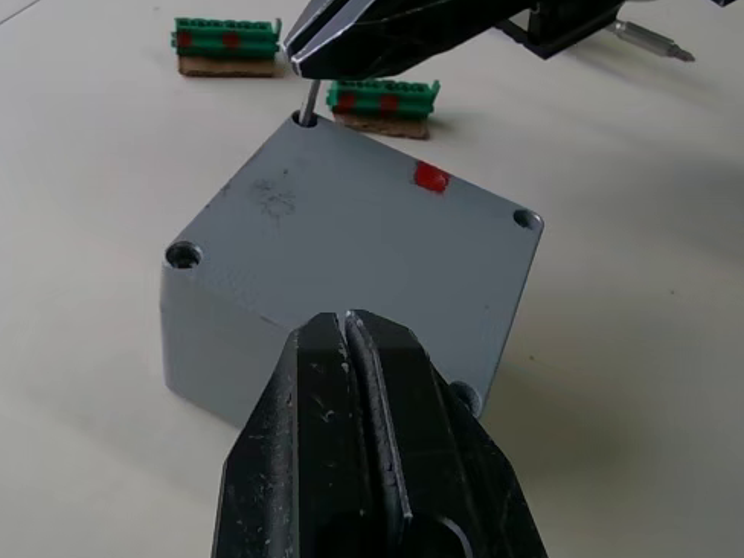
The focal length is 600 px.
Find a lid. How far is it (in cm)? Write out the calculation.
Pixel: (368, 214)
Opposite edges: (217, 196), (518, 301)
Size in the image = sqrt((518 - 217)^2 + (301 - 196)^2) = 319 px
Actual size: about 7.5 cm
Depth = focal length * actual size / size in the image = 600 * 7.5 / 319 = 14.1 cm
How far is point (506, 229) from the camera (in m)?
0.152
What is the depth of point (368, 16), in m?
0.137
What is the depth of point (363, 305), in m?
0.130
